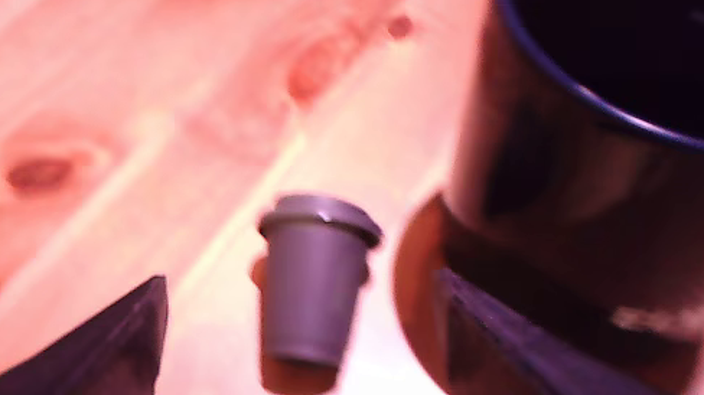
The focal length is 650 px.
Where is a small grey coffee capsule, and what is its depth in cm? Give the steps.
Pixel: (313, 280)
Edges: (278, 359), (331, 198)
Span in pixels = √((331 − 278)² + (359 − 198)²) = 169 px
Actual span ≈ 4.4 cm
Distance from the camera = focal length × actual span ÷ span in pixels = 650 × 4.4 ÷ 169 = 16.9 cm
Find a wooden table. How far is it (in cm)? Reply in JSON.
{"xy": [94, 41], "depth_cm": 27.1}
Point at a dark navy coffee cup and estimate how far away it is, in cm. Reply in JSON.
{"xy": [613, 84], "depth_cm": 19.1}
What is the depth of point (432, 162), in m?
0.222
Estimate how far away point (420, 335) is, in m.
0.186
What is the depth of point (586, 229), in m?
0.134
